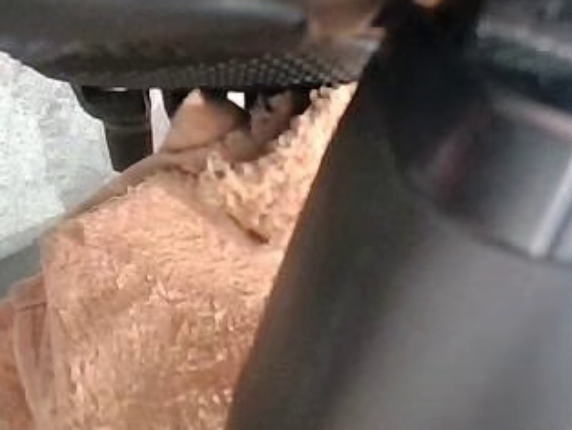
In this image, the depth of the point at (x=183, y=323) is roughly 100 millimetres.
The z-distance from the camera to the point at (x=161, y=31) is 60 millimetres.
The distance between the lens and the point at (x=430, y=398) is 63 millimetres.
